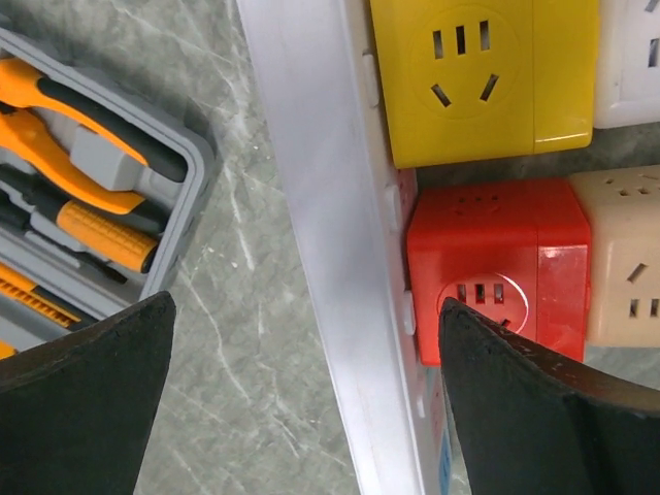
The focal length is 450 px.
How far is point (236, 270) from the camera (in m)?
0.26
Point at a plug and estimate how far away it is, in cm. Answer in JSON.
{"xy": [500, 232], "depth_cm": 15.0}
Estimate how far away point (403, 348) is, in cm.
15.9
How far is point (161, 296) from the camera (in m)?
0.14
